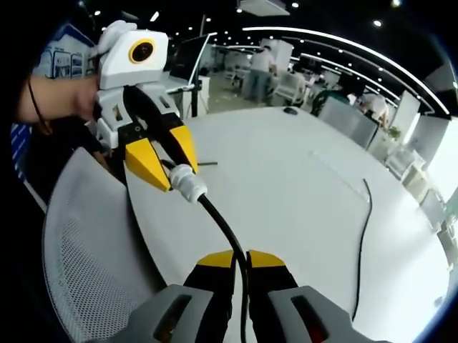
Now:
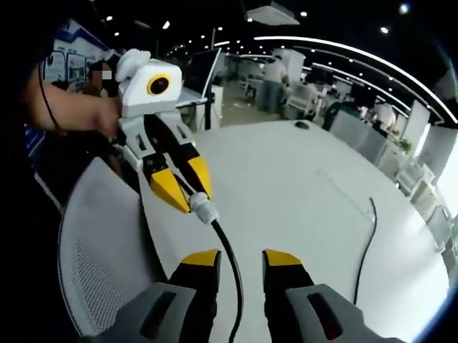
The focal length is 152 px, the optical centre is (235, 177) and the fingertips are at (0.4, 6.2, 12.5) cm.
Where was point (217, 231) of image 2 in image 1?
[208, 209]
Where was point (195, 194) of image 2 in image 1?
[176, 167]
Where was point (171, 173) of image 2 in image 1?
[149, 143]
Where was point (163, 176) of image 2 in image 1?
[139, 146]
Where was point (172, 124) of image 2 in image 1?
[155, 95]
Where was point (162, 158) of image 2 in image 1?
[140, 128]
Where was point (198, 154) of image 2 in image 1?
[182, 124]
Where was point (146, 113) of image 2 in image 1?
[126, 84]
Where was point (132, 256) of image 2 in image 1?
[121, 255]
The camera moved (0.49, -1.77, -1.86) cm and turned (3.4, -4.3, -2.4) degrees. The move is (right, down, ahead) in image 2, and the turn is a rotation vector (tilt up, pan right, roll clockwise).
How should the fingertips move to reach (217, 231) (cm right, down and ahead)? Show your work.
Same point in image 1: (208, 209)
Lens distortion: too large to triangulate
Depth by eye ≈ 13.4 cm
Right of the camera ≈ -1.7 cm
Down from the camera ≈ 5.0 cm
Offset = (right, down, depth) - fingertips = (-1.7, 5.0, 13.4) - (0.4, 6.2, 12.5) = (-2.1, -1.2, 0.9) cm
Would the fingertips close on that exact spot? maybe
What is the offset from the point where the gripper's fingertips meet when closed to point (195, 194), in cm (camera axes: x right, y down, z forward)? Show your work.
Same point in image 1: (176, 167)
Lens distortion: small
Corrected for the turn = (176, 167) rotated by (-3.4, 4.3, 2.4) degrees = (189, 174)
Disparity in y = 174 - 194 = -20 px
Pixels from centre = 174 - 177 = -3 px
Depth = (focal length * move down - pixels from centre * move ahead) / disparity = (152 * (-1.77) - (-3) * (-1.86)) / (-20) = (-269.04 - 5.58) / (-20) = -274.62 / (-20) = 13.7 cm
Right of the camera ≈ -3.8 cm
Down from the camera ≈ 1.6 cm
Offset = (right, down, depth) - fingertips = (-3.8, 1.6, 13.7) - (0.4, 6.2, 12.5) = (-4.2, -4.6, 1.2) cm
Would the fingertips close on that exact spot? no
